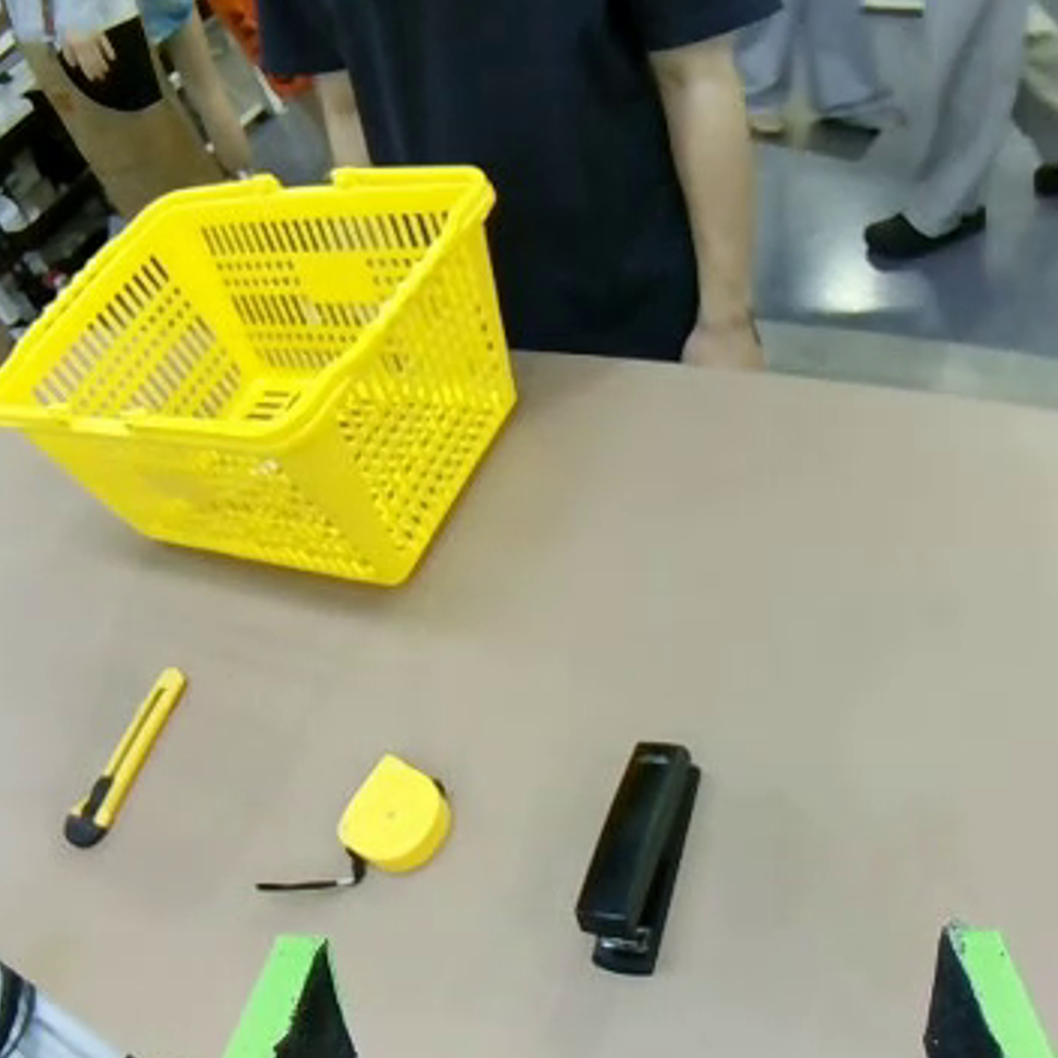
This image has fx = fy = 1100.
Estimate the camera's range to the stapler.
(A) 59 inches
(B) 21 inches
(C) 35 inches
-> (B)
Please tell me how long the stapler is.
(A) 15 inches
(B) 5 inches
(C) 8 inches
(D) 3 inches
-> (B)
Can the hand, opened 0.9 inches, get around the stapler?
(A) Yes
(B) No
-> (B)
